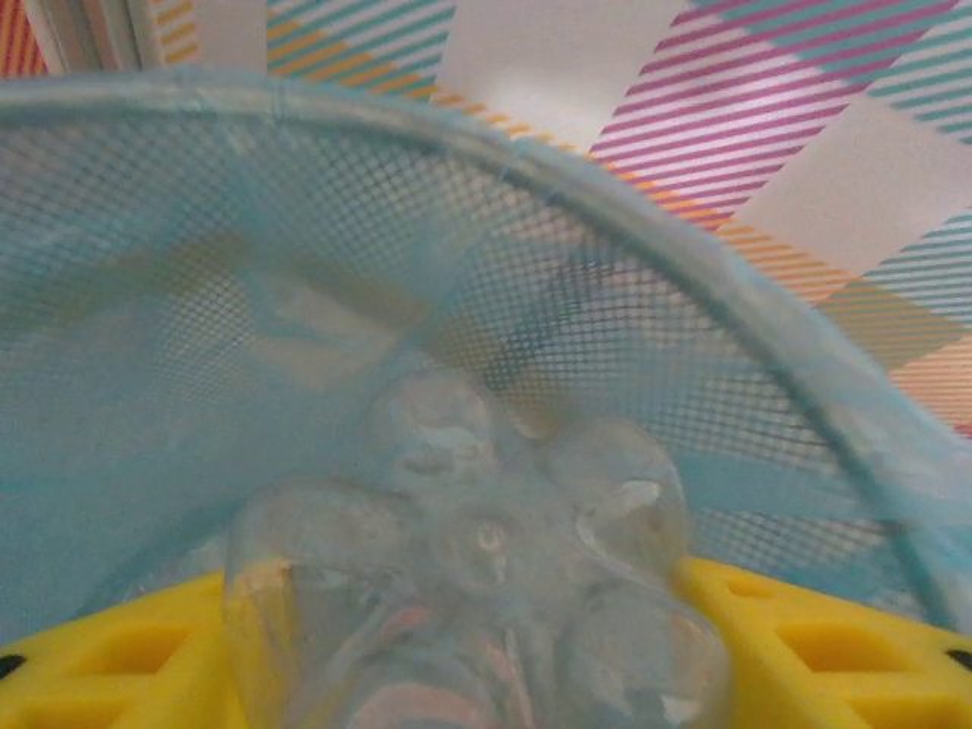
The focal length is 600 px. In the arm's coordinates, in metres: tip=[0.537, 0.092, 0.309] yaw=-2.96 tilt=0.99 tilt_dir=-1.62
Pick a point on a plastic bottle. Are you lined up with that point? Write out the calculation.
Plastic bottle: pixel (471, 593)
Going straight down, the gripper lands at: (482, 592)
Gap right in the picture ≈ -0.010 m
Gap up in the picture ≈ -0.003 m
Picture right, in the arm's axes = (cos(yaw), sin(yaw)) = (cos(-2.96), sin(-2.96)) = (-0.984, -0.181)
Picture up, in the arm's axes = (-sin(yaw), cos(yaw)) = (0.181, -0.984)
Move = gap right × picture right + gap up × picture up = -0.010 × (-0.984, -0.181) + (-0.003) × (0.181, -0.984) = (0.009, 0.005) m
Target = tip + move = (0.537, 0.092) + (0.009, 0.005) = (0.546, 0.097) m
Length of the move = √(0.009² + 0.005²) = 0.010 m
Lined up (within 0.02 m)? 0.010 < 0.02, so yes
